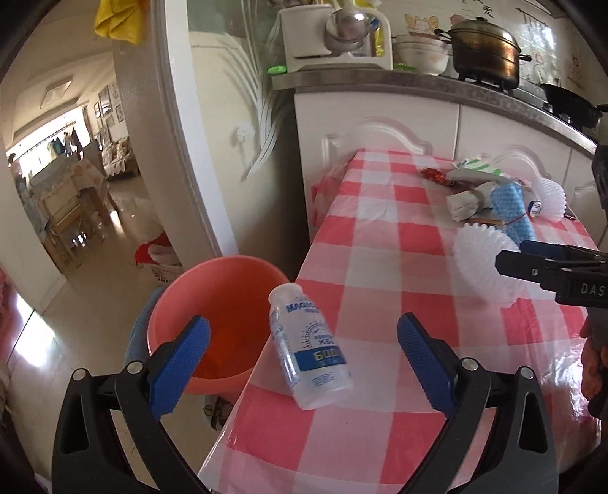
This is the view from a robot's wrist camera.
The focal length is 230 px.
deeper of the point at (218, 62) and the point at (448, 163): The point at (448, 163)
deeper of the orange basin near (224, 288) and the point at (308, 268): The orange basin near (224, 288)
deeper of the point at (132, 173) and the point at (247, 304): The point at (132, 173)
